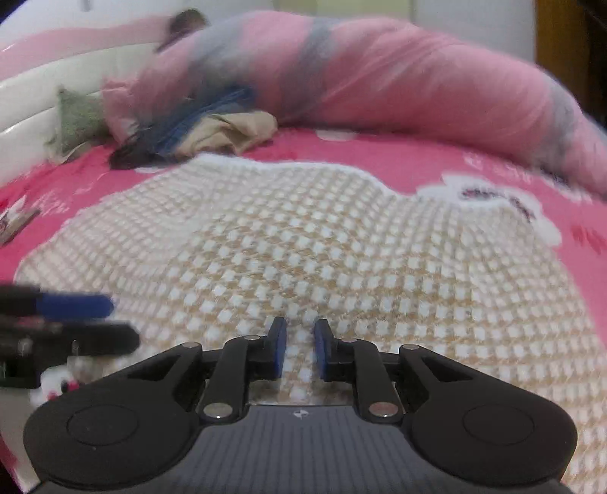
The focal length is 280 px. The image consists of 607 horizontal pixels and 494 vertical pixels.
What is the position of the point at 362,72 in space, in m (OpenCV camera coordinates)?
(0.130, -0.410, 0.512)

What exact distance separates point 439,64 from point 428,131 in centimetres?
17.8

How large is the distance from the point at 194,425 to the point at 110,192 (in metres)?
0.532

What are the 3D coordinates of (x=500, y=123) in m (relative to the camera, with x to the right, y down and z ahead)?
(0.472, -0.325, 0.494)

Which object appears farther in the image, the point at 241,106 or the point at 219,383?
the point at 241,106

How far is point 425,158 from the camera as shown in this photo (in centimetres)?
49.0

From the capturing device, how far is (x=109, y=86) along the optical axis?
55.9cm

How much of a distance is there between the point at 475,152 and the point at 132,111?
0.931 metres

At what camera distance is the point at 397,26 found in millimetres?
436

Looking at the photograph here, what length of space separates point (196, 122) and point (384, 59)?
1.370 feet

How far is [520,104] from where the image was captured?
0.435m

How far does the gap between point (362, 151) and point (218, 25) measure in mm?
494

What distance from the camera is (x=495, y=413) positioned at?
0.049 meters

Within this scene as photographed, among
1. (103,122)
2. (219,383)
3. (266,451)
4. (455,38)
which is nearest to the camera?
(266,451)

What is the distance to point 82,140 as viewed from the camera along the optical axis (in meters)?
0.658

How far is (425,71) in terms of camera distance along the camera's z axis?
0.467 meters

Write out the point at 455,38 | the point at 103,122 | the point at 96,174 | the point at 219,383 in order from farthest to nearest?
1. the point at 103,122
2. the point at 96,174
3. the point at 455,38
4. the point at 219,383

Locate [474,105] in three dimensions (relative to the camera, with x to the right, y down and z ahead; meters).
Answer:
(0.390, -0.351, 0.487)

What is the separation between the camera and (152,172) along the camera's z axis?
49.3 centimetres

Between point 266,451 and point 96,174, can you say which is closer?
point 266,451

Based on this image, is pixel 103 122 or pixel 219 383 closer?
pixel 219 383

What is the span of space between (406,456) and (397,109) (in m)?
0.685

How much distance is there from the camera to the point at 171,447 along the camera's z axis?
0.044 meters
